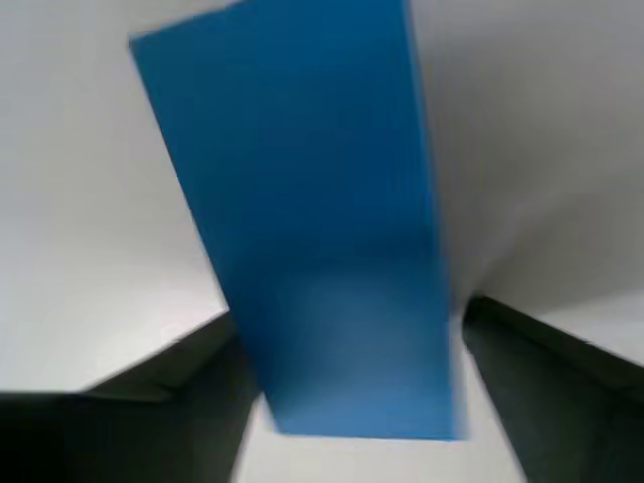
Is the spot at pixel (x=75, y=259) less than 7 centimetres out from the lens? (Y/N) N
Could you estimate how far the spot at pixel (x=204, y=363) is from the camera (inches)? 2.6 inches
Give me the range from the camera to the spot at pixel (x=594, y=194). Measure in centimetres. 8.6 centimetres
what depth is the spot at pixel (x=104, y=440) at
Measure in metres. 0.040 metres
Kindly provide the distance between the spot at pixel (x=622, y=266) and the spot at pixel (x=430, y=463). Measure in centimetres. 8.4 centimetres
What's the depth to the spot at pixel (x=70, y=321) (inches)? 5.1 inches
